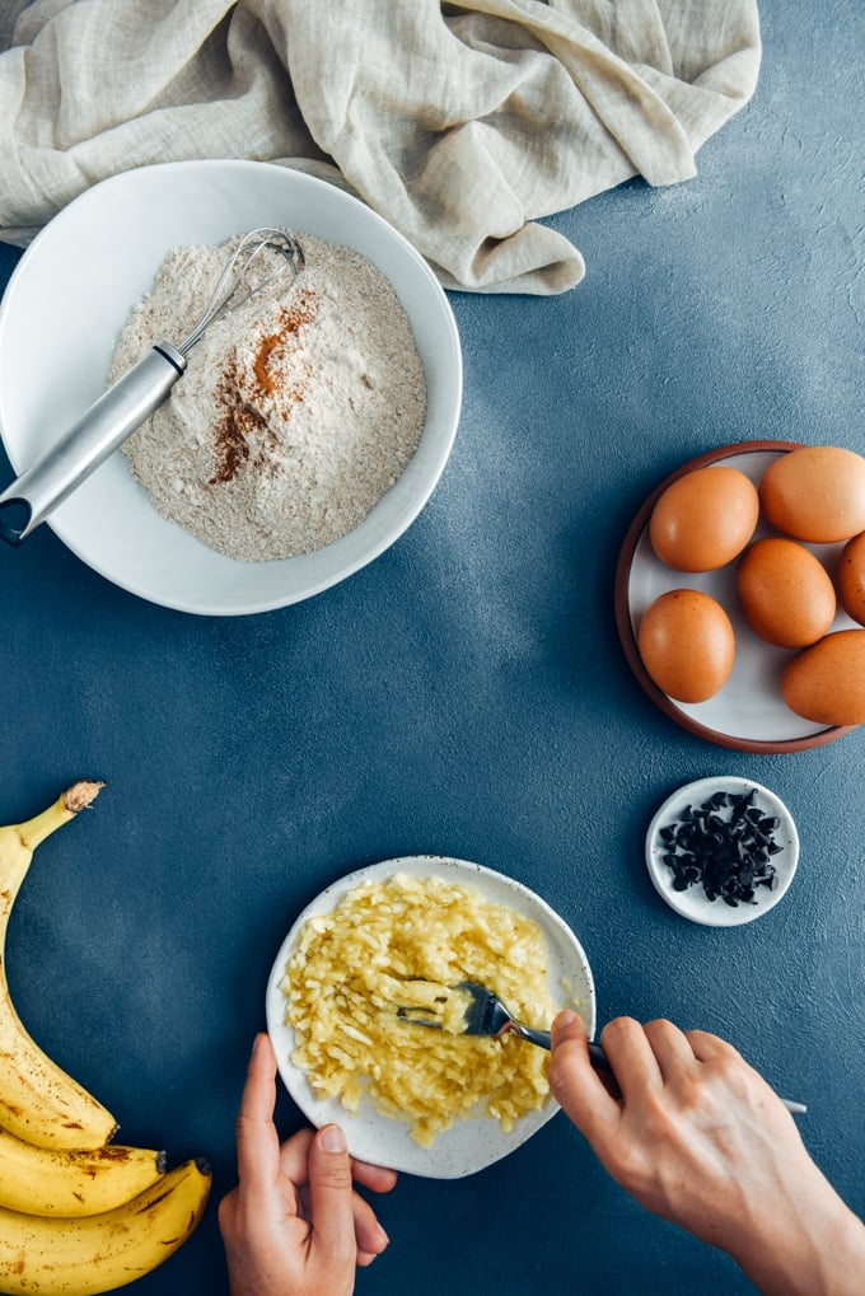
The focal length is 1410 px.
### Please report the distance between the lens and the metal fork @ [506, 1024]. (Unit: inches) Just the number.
26.0

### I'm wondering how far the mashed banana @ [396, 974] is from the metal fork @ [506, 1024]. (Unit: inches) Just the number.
2.3

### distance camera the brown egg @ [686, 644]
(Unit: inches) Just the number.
25.7

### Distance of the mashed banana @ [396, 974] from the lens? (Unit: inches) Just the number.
26.7

